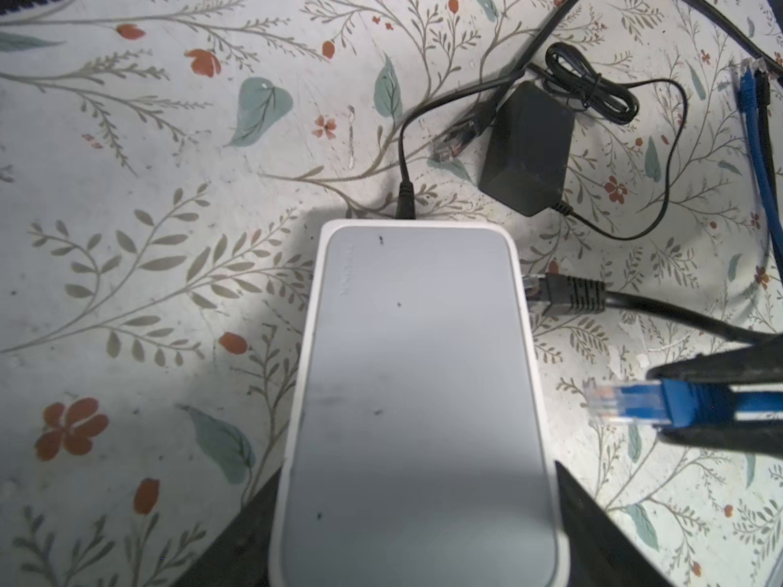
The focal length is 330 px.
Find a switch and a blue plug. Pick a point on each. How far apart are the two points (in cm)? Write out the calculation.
Switch: at (422, 380), depth ≈ 9.3 cm
Blue plug: at (625, 404), depth ≈ 9.6 cm
Offset in the image plane ≈ 6.0 cm
Depth offset = 9.6 - 9.3 = 0.3 cm
Distance = √(offset in the image plane² + depth offset²) = √(6.0² + 0.3²) = 6.0 cm
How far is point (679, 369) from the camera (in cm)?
9.9
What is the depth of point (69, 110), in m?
0.11
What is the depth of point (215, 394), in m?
0.12
